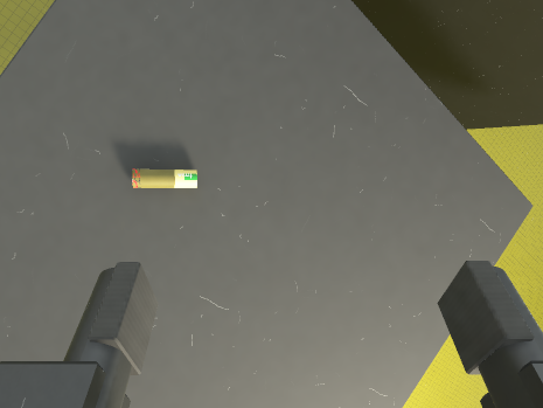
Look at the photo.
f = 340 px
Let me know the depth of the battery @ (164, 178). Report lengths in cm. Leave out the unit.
36.9
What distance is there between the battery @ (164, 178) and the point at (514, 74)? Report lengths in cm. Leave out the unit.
65.9
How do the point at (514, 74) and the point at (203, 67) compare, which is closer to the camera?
point at (203, 67)
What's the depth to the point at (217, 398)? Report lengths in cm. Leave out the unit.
45.5
